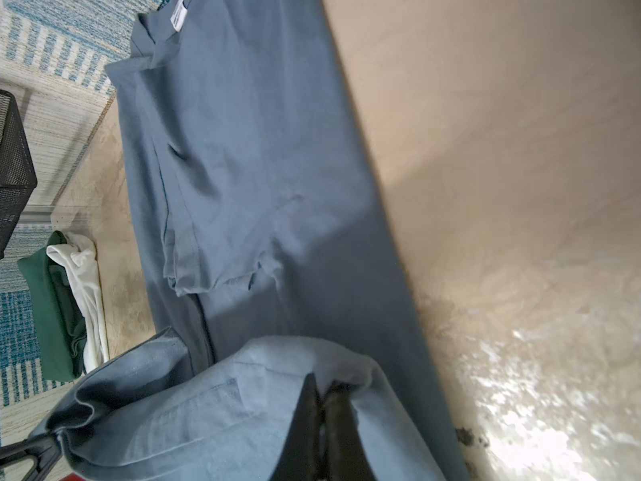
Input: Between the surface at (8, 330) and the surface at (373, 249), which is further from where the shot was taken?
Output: the surface at (8, 330)
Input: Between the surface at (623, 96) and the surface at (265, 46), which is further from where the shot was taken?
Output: the surface at (265, 46)
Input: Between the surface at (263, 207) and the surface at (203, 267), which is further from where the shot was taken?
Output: the surface at (203, 267)
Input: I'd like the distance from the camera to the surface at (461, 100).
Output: 0.134 m
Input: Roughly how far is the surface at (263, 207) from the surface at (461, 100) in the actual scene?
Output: 0.134 m
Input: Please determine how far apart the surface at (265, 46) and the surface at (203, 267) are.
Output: 0.168 m
